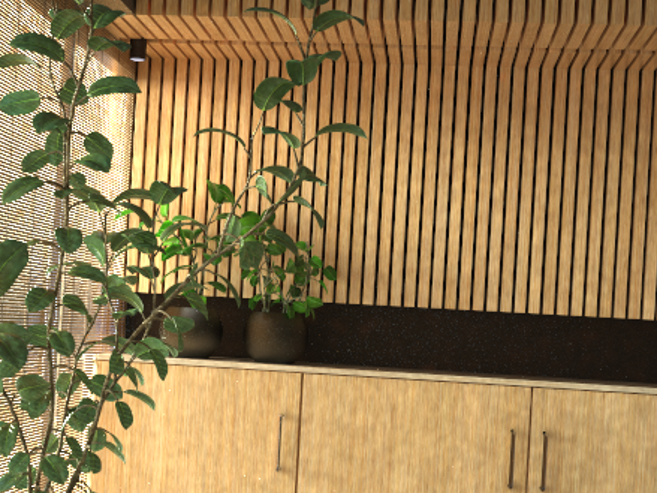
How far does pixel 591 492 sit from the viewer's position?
7.12 meters

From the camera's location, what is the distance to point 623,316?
7.77m

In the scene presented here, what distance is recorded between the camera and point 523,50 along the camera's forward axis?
7455 mm

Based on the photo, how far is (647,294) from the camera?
7762 mm

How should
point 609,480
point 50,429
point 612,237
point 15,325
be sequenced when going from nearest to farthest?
1. point 15,325
2. point 50,429
3. point 609,480
4. point 612,237

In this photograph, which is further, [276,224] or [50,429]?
[276,224]

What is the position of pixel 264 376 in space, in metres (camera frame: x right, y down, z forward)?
(-0.36, 0.72, 7.30)

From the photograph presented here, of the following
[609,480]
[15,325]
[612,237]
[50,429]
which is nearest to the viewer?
[15,325]

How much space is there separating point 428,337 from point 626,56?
1967 mm

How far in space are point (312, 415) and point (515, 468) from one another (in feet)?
3.70

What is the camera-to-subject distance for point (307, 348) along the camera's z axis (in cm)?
810

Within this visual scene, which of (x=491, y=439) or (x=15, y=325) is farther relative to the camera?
(x=491, y=439)

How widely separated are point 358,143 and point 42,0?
2396 mm

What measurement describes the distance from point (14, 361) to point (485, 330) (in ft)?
13.2

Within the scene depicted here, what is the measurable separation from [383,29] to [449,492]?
2.58 metres

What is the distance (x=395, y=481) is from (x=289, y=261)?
1357 mm

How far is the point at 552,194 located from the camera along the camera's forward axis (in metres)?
7.84

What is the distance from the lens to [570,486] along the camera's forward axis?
713 cm

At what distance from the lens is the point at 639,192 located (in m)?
7.80

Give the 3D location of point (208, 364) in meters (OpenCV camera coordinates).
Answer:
(-0.66, 0.66, 7.31)

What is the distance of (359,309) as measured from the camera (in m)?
8.09

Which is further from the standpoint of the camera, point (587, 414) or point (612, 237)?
point (612, 237)

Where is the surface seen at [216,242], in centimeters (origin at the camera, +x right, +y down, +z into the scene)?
(-68, -3, 799)
